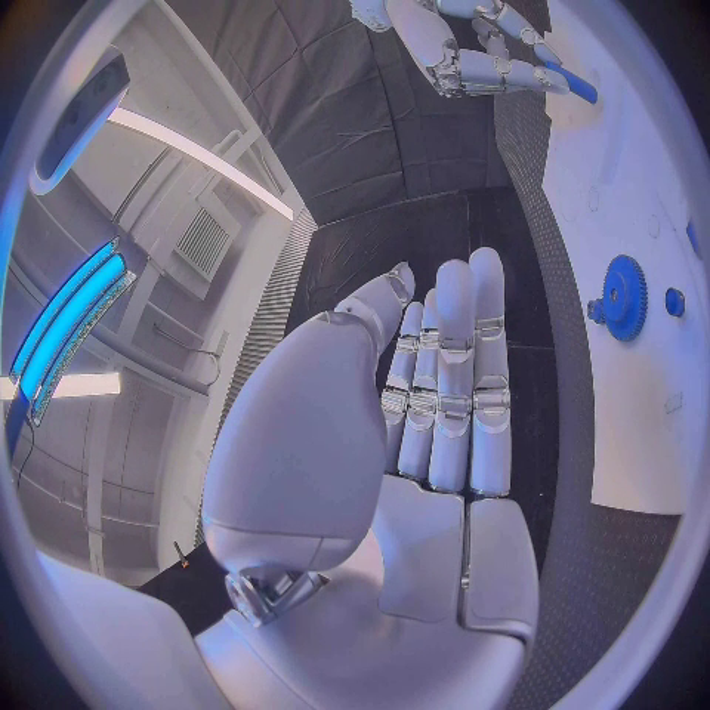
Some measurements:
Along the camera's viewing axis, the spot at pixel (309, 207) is 1.264 m out.
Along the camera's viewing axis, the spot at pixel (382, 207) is 1.116 m out.
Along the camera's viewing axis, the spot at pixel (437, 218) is 0.904 m out.
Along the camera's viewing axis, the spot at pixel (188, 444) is 1.173 m out.
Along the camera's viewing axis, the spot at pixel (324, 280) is 1.120 m out.
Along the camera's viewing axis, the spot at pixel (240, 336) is 1.356 m out.
